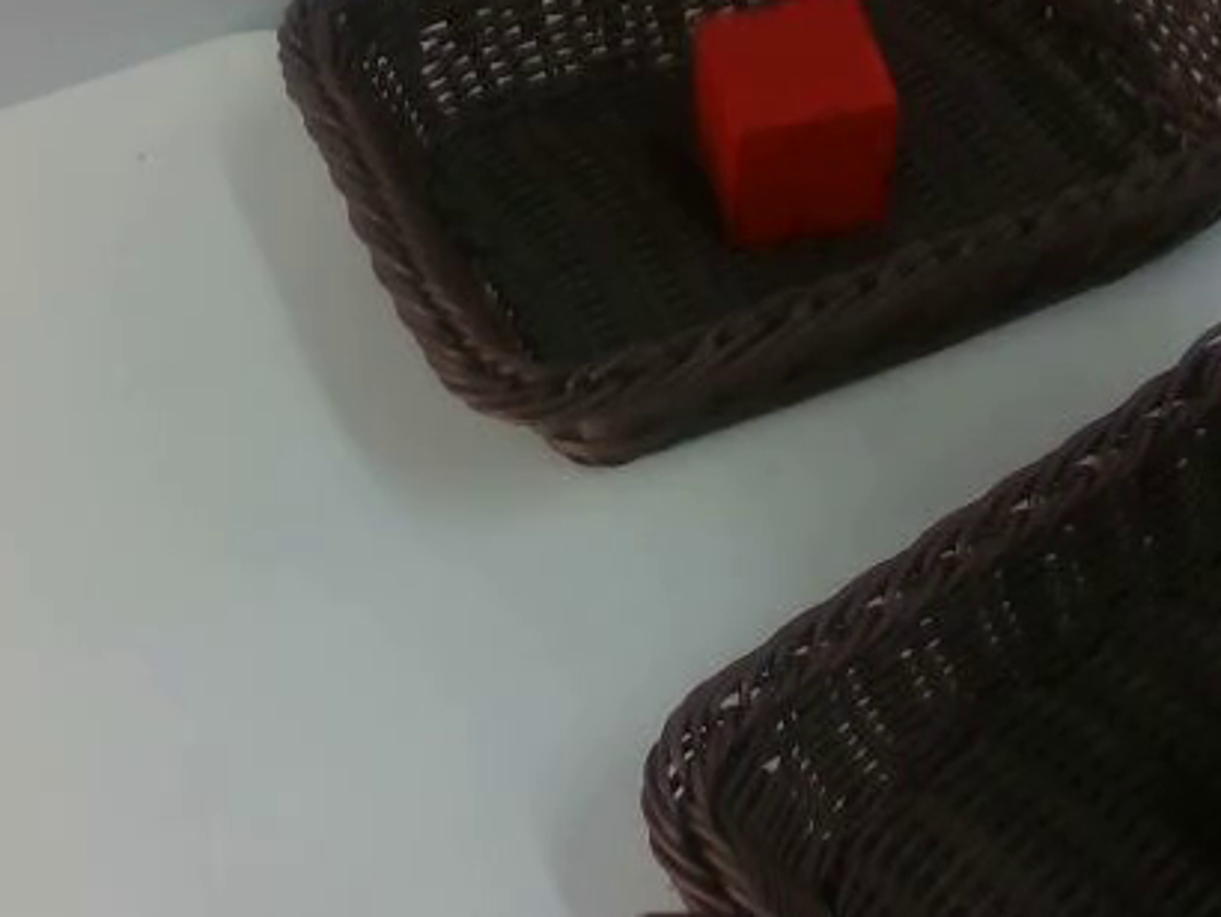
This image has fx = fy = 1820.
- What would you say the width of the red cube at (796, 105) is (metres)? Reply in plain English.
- Looks like 0.058 m.
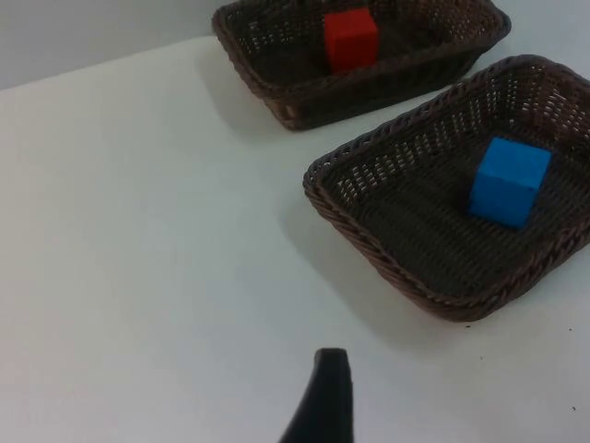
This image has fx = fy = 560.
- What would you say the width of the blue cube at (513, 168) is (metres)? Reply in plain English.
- Looks like 0.047 m.
